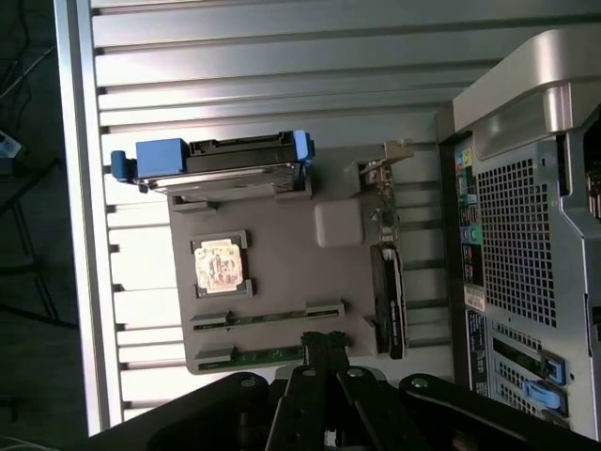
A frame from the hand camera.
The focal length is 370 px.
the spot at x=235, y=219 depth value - 36.2 centimetres.
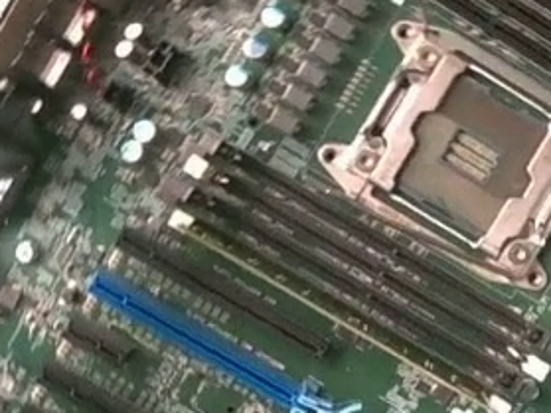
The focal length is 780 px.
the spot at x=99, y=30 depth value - 31.5 centimetres.
